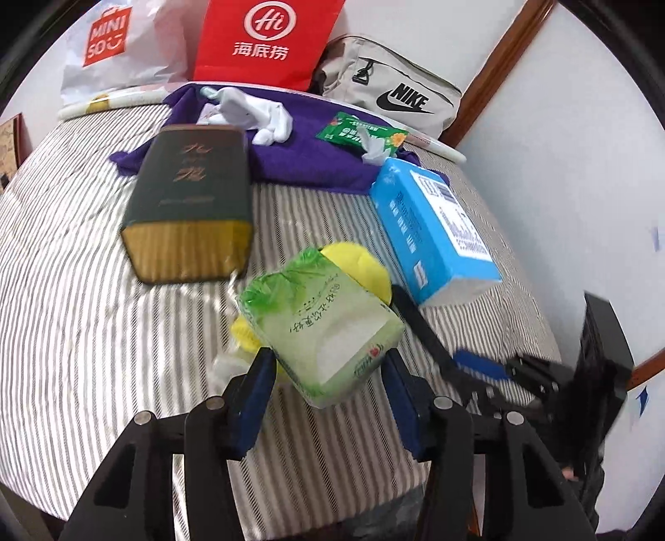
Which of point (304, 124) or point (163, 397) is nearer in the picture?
point (163, 397)

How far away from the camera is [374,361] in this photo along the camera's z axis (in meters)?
0.103

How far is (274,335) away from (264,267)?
9.5 centimetres

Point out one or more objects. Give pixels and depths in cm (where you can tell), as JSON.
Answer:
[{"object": "Nike bag", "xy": [395, 95], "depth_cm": 39.5}, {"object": "green tissue pack", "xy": [324, 324], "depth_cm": 10.6}, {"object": "red bag", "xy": [265, 42]}, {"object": "purple towel", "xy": [307, 154]}, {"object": "dark green box", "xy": [191, 199], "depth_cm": 11.9}, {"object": "small green packet", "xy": [361, 135], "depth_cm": 25.1}]

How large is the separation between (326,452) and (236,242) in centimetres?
14.1

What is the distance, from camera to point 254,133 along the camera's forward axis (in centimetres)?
26.6

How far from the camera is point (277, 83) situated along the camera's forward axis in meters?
0.358

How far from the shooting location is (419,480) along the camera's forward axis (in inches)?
5.75

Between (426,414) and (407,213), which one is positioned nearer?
(426,414)

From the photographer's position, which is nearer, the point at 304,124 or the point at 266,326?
the point at 266,326

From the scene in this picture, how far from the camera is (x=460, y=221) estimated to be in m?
0.229

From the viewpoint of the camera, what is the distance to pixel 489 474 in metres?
0.052

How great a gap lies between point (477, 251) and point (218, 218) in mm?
218

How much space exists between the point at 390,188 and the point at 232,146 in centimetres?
16.4

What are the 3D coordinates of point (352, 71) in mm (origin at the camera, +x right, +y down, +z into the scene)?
(46, -425, 364)

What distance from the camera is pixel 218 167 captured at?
0.455 ft

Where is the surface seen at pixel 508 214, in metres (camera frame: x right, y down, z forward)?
(0.486, -0.201, 0.548)

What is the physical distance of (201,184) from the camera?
0.414 feet
